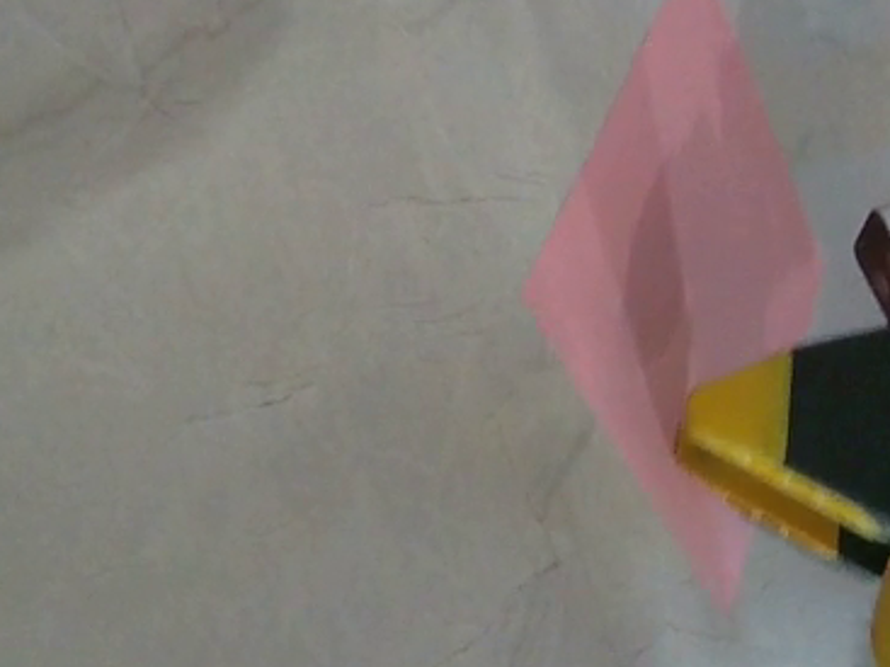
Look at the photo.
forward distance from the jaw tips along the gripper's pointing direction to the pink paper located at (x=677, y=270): 0.251 m.
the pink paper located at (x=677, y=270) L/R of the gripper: Right.
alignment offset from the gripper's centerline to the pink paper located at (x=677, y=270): 0.110 m right, then 0.095 m down.
